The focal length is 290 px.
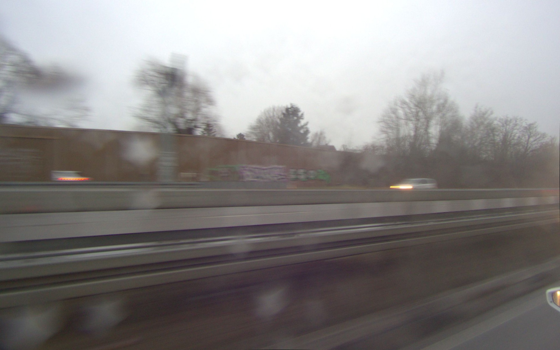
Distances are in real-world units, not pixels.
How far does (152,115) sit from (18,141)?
15.2 meters

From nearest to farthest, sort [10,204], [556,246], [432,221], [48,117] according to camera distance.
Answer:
[10,204]
[432,221]
[556,246]
[48,117]

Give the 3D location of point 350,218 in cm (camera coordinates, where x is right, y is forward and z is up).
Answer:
(114, 480, -67)

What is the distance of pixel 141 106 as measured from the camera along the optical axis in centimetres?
2986

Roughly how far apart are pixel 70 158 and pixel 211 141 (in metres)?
12.2

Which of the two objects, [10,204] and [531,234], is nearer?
[10,204]

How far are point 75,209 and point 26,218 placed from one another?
0.32 meters

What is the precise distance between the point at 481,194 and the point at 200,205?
5.70m

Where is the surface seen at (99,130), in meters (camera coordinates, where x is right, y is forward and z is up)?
(-16.25, 25.60, 3.99)

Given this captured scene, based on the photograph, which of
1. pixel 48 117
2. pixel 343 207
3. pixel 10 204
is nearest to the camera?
pixel 10 204

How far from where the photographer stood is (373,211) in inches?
186

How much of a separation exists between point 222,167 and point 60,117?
678 inches

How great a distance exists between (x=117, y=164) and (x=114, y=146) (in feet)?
5.26

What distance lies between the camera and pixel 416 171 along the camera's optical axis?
41.1 m

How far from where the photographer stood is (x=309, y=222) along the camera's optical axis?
170 inches

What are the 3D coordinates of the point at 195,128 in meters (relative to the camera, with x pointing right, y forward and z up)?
(-9.30, 30.88, 4.98)

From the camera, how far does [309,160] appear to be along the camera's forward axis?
3588 cm

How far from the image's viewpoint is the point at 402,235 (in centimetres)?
427

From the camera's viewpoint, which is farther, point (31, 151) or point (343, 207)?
point (31, 151)

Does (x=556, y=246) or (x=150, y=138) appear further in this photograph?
(x=150, y=138)

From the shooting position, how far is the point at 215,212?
306 cm

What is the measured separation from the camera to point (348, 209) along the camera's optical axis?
143 inches

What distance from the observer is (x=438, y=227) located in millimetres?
4774
